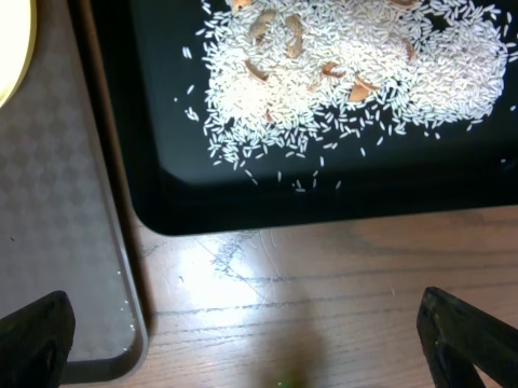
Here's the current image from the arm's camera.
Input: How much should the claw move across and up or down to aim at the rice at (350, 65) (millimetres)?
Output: 71 right / 52 up
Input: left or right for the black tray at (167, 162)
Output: left
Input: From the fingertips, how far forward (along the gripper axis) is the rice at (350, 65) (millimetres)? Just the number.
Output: 168
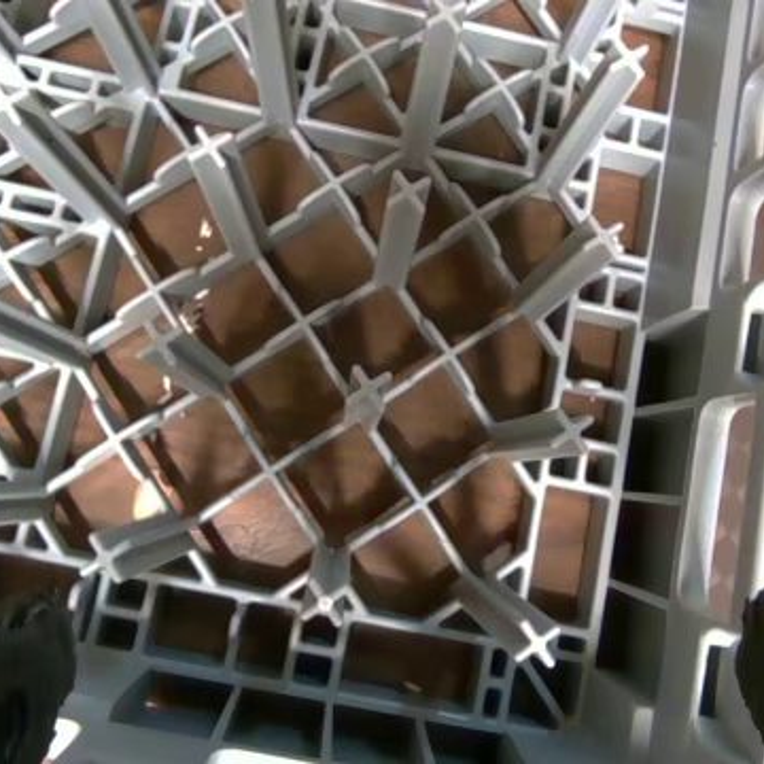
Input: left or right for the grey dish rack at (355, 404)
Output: left
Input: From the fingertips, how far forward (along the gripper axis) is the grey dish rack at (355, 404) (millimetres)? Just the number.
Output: 131
